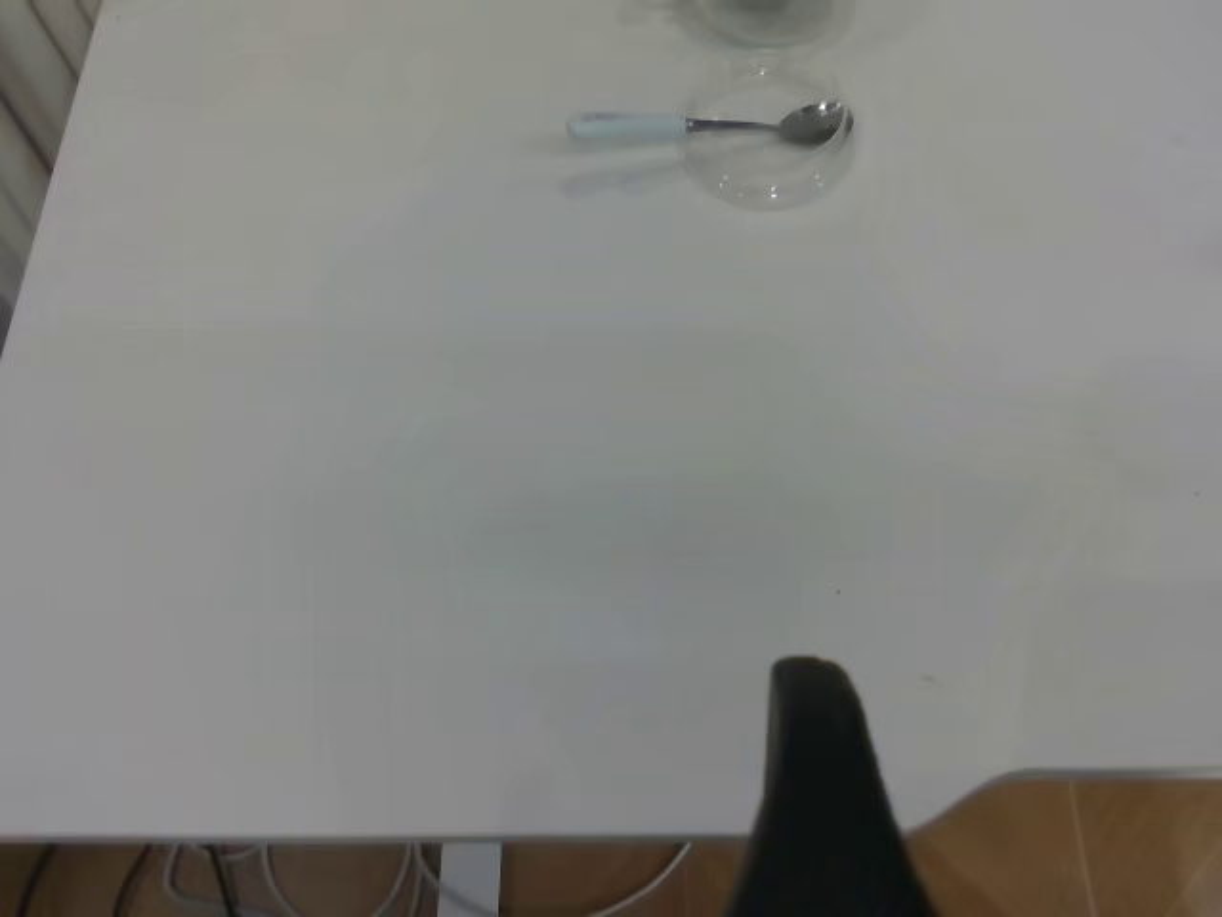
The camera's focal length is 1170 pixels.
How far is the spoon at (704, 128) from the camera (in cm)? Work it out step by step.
Physical size ≈ 14.0 cm
Edges: (572, 136), (852, 121)
Apparent size = √((852 − 572)² + (136 − 121)²) = 280 px
Distance from the camera = focal length × physical size ÷ apparent size = 1170 × 14.0 ÷ 280 = 58.5 cm
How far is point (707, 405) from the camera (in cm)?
52.2
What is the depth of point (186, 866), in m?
1.157
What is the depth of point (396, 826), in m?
0.445
